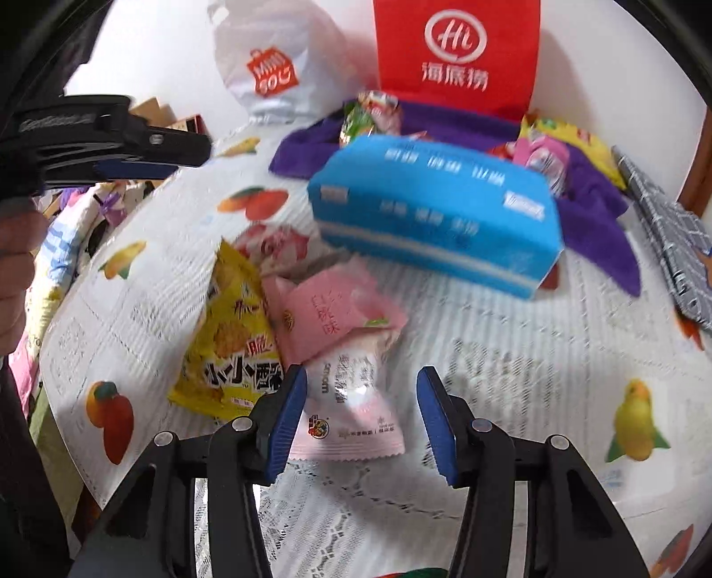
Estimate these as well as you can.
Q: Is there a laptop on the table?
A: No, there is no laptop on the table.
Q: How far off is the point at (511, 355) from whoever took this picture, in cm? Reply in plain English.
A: The range from the camera to the point at (511, 355) is 14.1 cm.
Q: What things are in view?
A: In view are a blue box, yellow and pink snack packets, a purple cloth, a white plastic bag, a red bag and a fruit-print tablecloth.
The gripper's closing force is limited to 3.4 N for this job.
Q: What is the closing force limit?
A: 3.4 N
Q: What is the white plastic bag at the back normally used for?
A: It is normally used for carrying shopping.
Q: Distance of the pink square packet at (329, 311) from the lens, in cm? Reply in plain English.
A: The pink square packet at (329, 311) appears at a camera distance of 13.1 cm.
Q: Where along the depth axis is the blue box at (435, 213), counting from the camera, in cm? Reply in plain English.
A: Measured from the camera, the blue box at (435, 213) is 13.7 cm away.
